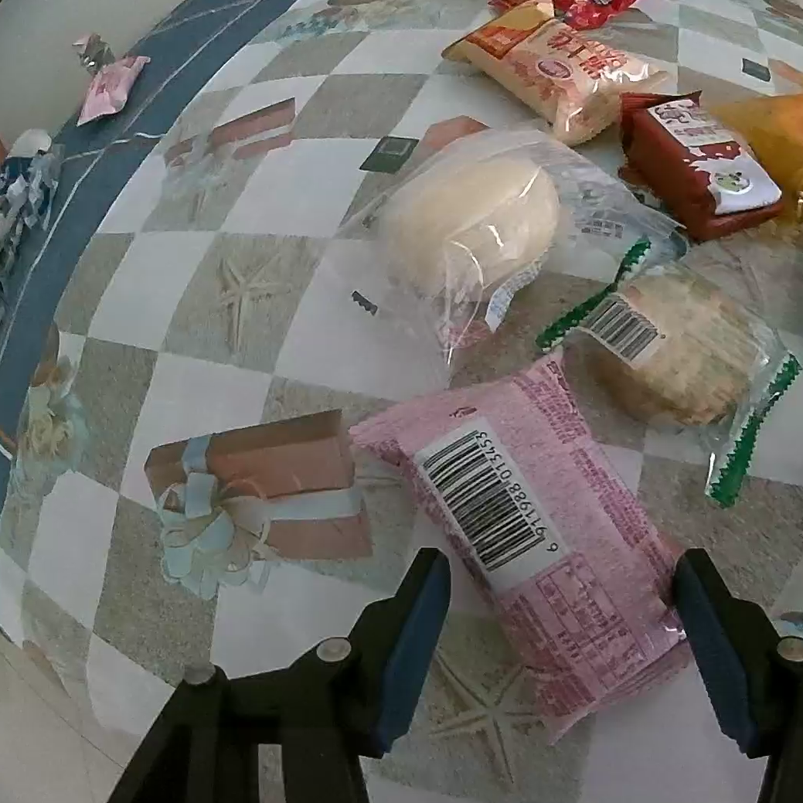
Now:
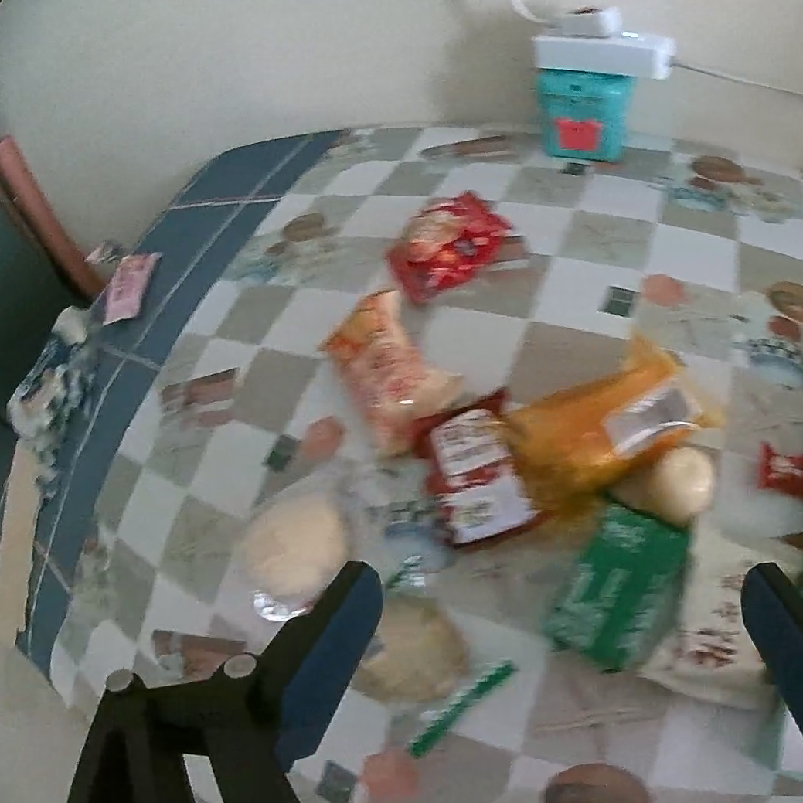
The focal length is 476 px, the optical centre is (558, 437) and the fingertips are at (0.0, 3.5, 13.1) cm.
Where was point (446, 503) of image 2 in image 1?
[696, 168]
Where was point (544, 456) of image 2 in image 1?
[775, 143]
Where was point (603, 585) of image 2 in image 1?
out of view
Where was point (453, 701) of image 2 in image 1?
[748, 412]
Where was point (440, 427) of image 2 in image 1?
[651, 107]
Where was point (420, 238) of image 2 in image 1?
out of view
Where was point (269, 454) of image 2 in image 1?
[367, 157]
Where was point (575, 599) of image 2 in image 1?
out of view
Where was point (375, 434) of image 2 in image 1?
[554, 115]
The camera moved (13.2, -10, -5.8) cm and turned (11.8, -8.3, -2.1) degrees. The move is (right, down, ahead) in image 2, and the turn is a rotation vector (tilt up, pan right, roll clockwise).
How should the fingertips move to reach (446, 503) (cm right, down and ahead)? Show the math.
Match in image 1: (696, 168)
Lens distortion: noticeable, but triangulation still works here
With the camera's turn undone = (696, 168) rotated by (-11.8, 8.3, 2.1) degrees = (766, 281)
Parallax in x = 766 - 446 = 320 px
Pixels from centre = 766 - 558 = 208 px
Depth = (focal length * move right - pixels from centre * move ahead) / parallax = (476 * 13.2 - 208 * (-5.8)) / 320 = (6283.2 - (-1206.4)) / 320 = 7489.6 / 320 = 23.4 cm
Right of the camera ≈ -5.7 cm
Down from the camera ≈ 3.3 cm
Offset = (right, down, depth) - fingertips = (-5.7, 3.3, 23.4) - (0.0, 3.5, 13.1) = (-5.7, -0.2, 10.3) cm
Between the fingers? no
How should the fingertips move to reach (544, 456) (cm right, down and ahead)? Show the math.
Match in image 1: (775, 143)
Lens distortion: too large to triangulate
Estimated depth ≈ 22.5 cm
Right of the camera = (x - centre x) * depth / focal length = (544 - 558) * 22.5 / 476 = -0.7 cm
Down from the camera = (y - centre y) * depth / focal length = (456 - 437) * 22.5 / 476 = 0.9 cm
Offset = (right, down, depth) - fingertips = (-0.7, 0.9, 22.5) - (0.0, 3.5, 13.1) = (-0.7, -2.6, 9.4) cm
Between the fingers? no
